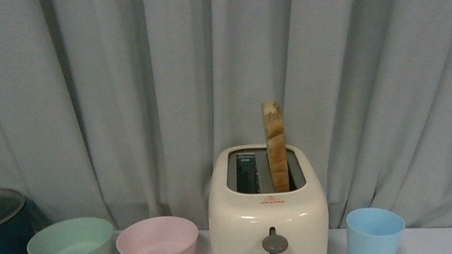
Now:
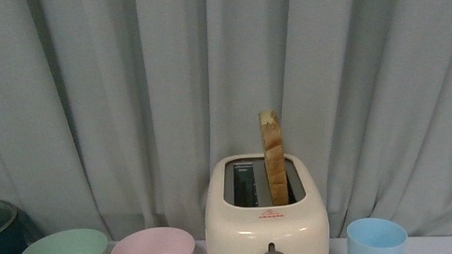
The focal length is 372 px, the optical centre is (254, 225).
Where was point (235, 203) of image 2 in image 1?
[238, 190]
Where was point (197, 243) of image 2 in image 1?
[200, 232]
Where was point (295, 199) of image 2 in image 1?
[295, 187]
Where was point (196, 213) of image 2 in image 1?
[199, 203]
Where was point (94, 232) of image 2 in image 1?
[100, 220]
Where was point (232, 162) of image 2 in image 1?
[235, 152]
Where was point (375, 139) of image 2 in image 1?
[374, 130]
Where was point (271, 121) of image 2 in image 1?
[273, 111]
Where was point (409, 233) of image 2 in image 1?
[407, 224]
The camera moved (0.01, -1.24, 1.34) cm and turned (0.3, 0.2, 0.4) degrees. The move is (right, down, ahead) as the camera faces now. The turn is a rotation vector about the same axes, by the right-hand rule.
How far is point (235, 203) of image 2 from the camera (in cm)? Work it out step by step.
In image 1: (238, 190)
Lens distortion: small
With the camera's turn undone = (238, 190) rotated by (-0.3, -0.2, -0.4) degrees = (236, 192)
Shift in y = 192 − 203 = -11 px
Pixels from centre = 192 − 225 = -33 px
Depth = (focal length × move down − pixels from centre × move ahead) ÷ shift = (372 × (-1.24) − (-33) × 1.34) ÷ (-11) = (-461.28 − (-44.22)) ÷ (-11) = -417.06 ÷ (-11) = 37.9 cm
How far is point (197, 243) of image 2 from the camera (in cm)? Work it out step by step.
In image 1: (200, 232)
Lens distortion: small
With the camera's turn undone = (200, 232) rotated by (-0.3, -0.2, -0.4) degrees = (199, 234)
Shift in y = 234 − 243 = -9 px, too small to triangulate
Depth by eye ≈ 59.5 cm
